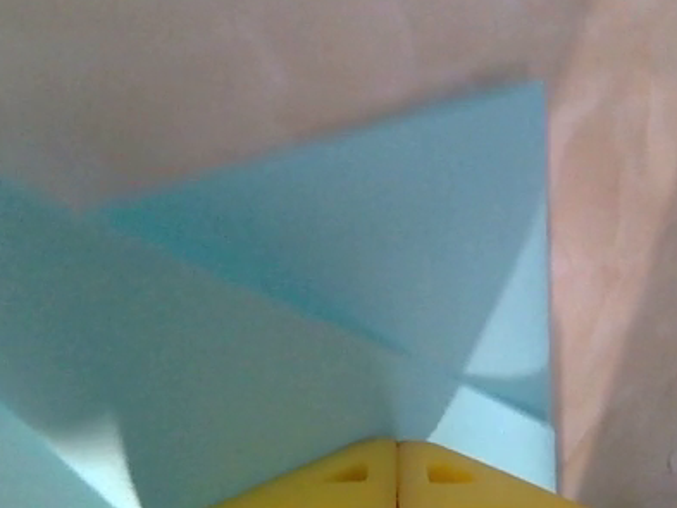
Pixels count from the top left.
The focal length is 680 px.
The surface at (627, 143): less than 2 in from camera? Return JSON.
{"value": false}
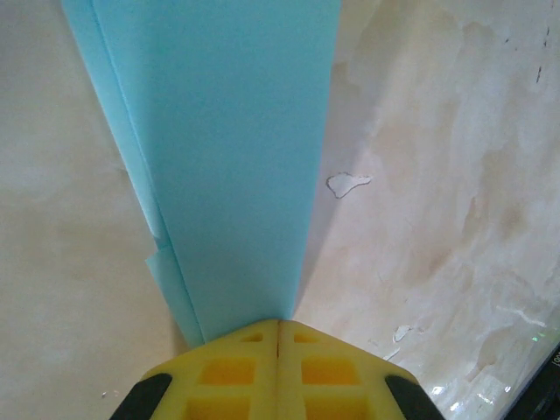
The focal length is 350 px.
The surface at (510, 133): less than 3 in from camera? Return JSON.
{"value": false}
